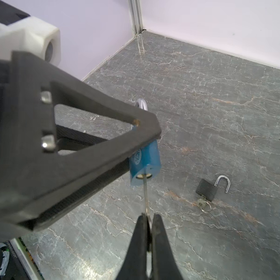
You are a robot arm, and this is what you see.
> What's the sideways correction so the jaws line up with the open black padlock seen at (207,189)? Measure in cm.
11.8 centimeters right
> Given the gripper's current pointing direction, how far ahead of the fingertips is the open black padlock seen at (207,189)? Measure in cm.
16.3 centimeters
